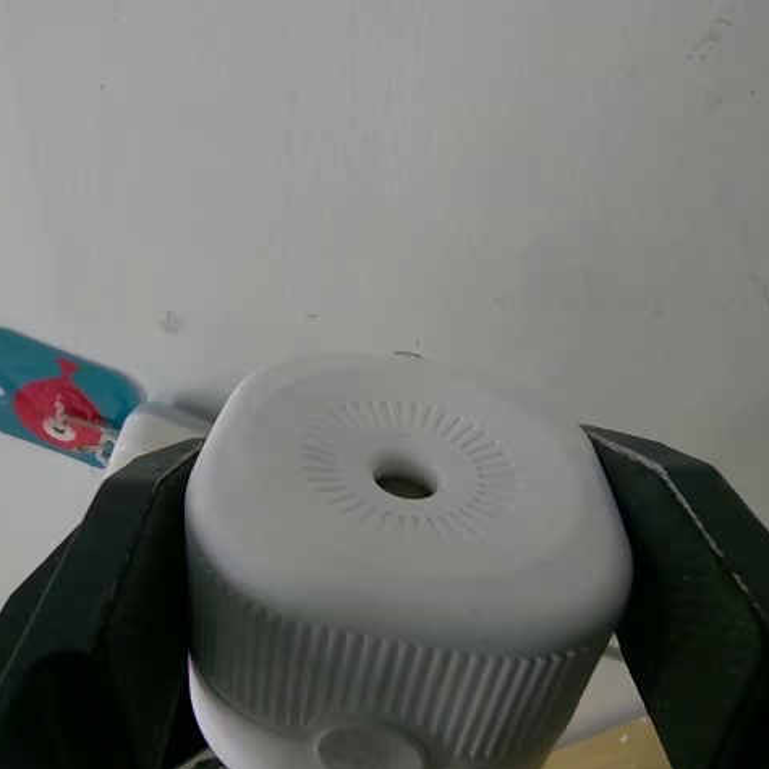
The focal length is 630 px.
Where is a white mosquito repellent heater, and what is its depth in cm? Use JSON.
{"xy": [410, 567], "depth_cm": 6.8}
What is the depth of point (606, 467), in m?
0.09
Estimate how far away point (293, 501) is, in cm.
7.5
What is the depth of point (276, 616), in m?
0.07
